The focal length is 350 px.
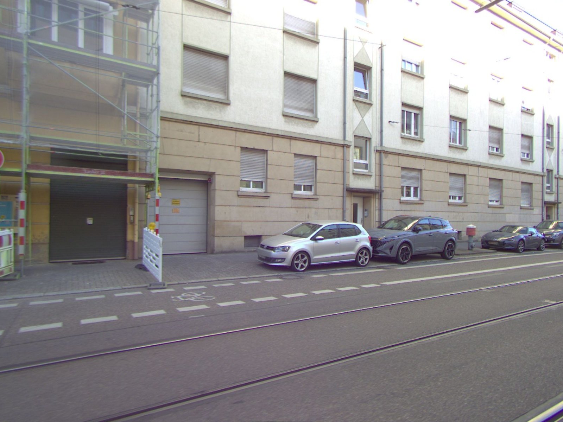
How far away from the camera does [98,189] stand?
10750 millimetres

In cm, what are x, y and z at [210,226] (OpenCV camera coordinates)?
(-259, 54, 1265)

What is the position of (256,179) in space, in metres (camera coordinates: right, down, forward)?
(-1.00, -1.23, 13.96)

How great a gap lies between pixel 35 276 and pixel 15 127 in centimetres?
439

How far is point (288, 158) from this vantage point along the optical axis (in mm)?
14320

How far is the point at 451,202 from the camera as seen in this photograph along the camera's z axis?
20.4m

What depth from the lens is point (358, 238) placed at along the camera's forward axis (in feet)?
37.1

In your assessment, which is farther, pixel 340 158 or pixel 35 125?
pixel 340 158

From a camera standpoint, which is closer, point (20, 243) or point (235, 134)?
point (20, 243)

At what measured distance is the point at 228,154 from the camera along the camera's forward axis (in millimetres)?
12905

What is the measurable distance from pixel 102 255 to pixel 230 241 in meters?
4.31

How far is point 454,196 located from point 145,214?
700 inches

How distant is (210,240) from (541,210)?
2619 cm

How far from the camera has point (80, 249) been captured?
10.5 m

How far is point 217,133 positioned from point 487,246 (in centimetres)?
1463

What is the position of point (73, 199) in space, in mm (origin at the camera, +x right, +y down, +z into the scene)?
(-6318, -328, 10392)

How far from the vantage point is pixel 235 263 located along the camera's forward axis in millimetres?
10266

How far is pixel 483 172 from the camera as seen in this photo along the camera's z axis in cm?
2223

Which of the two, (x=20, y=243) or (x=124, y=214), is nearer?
(x=20, y=243)

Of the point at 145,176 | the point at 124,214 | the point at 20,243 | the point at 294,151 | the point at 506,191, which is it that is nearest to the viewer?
the point at 20,243

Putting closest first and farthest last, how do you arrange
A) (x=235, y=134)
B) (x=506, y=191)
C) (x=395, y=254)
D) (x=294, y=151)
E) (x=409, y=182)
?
1. (x=395, y=254)
2. (x=235, y=134)
3. (x=294, y=151)
4. (x=409, y=182)
5. (x=506, y=191)

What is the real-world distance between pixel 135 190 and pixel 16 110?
3.73 m

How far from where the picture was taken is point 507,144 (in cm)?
2392
